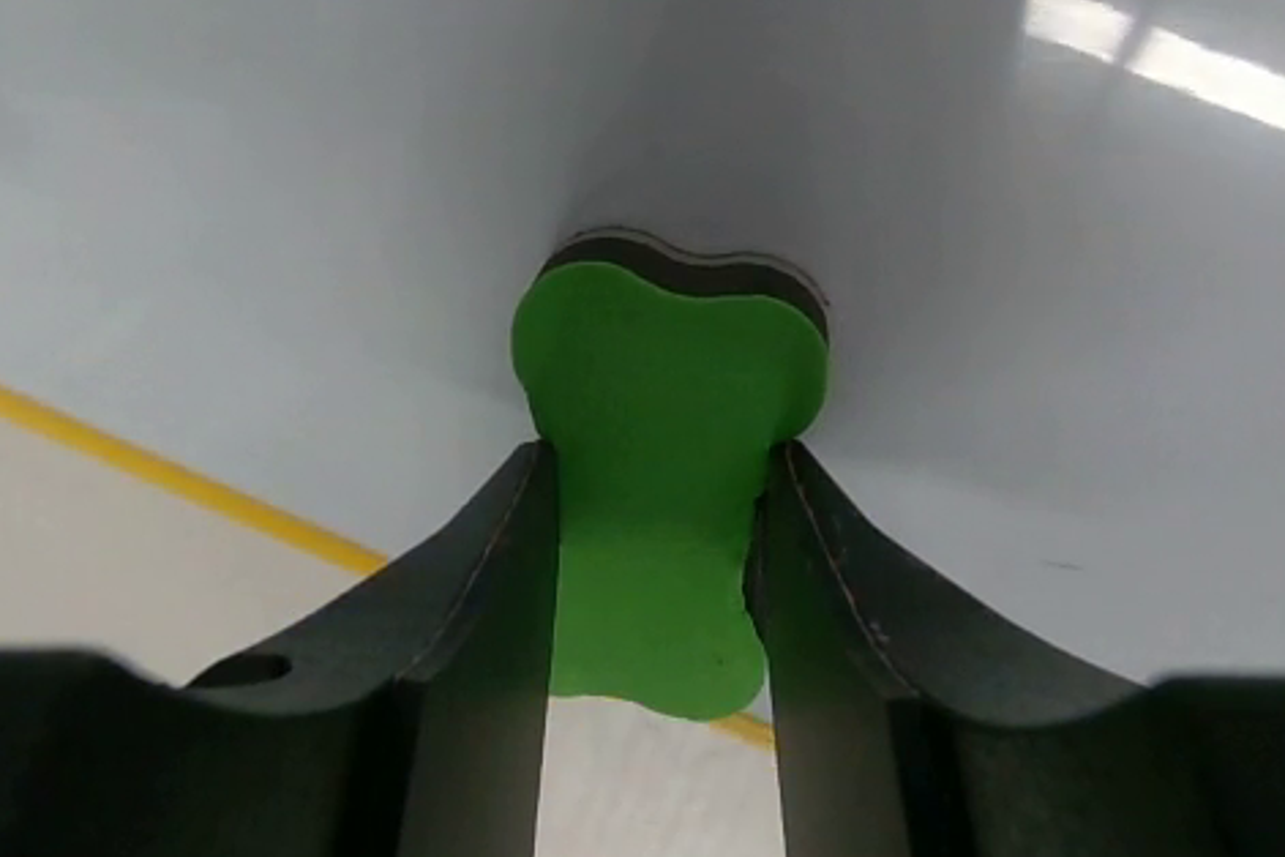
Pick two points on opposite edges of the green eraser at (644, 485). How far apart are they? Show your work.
Real span: about 6.5 cm
Edge pixels: (605, 695), (688, 255)
Span in the image = sqrt((688 - 605)^2 + (695 - 255)^2) = 448 px
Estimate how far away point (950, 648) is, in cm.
8.0
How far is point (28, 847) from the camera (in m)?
0.032
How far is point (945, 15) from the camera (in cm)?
12.9
